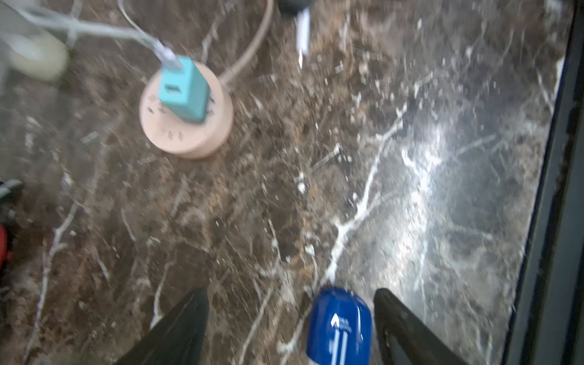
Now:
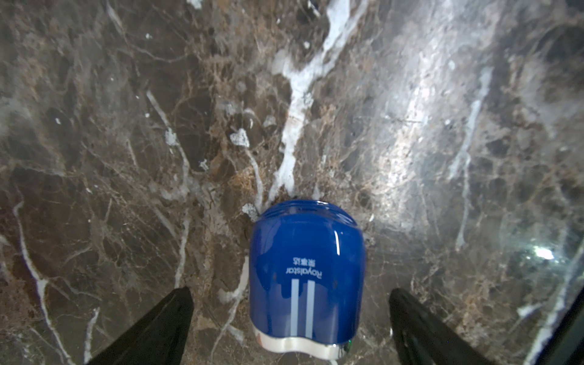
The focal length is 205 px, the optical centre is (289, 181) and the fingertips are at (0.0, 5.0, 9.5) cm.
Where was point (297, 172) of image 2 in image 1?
[337, 273]
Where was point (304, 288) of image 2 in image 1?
[341, 336]
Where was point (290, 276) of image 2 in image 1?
[334, 329]
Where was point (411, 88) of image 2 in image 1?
[393, 242]
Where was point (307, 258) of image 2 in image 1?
[344, 319]
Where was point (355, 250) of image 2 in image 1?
[368, 320]
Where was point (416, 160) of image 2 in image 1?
[397, 276]
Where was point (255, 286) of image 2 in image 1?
[314, 333]
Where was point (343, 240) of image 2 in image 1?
[362, 313]
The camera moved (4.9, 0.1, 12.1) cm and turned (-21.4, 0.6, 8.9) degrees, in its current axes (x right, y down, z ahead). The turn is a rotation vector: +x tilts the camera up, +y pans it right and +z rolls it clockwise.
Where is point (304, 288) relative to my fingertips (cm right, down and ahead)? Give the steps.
Match in image 1: (341, 336)
Lens distortion: small, but non-square pixels can throw off triangulation
Depth by eye ≈ 8.8 cm
Right of the camera ≈ 0.6 cm
Down from the camera ≈ 4.3 cm
From the fingertips = (right, down, depth) − fingertips = (0.6, 4.3, 8.8) − (0.0, 5.0, 9.5) = (0.6, -0.7, -0.7) cm
Between the fingers? yes
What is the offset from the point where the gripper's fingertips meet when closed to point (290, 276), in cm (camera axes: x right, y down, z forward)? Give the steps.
Match in image 1: (334, 329)
Lens distortion: small, but non-square pixels can throw off triangulation
Depth by eye ≈ 8.8 cm
Right of the camera ≈ 0.0 cm
Down from the camera ≈ 3.8 cm
From the fingertips = (right, down, depth) − fingertips = (0.0, 3.8, 8.8) − (0.0, 5.0, 9.5) = (0.0, -1.2, -0.7) cm
Between the fingers? maybe
